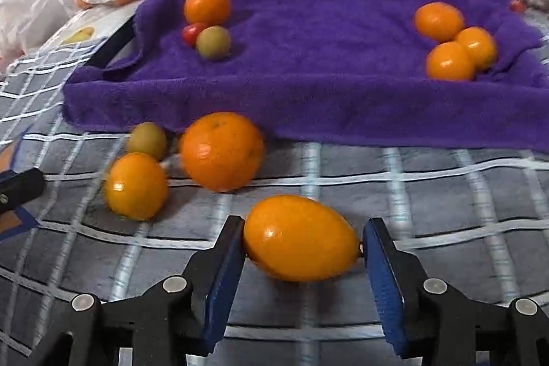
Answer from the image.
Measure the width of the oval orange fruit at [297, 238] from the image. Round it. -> 4 cm.
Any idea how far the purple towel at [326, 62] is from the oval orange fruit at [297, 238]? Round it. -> 15 cm.
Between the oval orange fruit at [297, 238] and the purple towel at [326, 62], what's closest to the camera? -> The oval orange fruit.
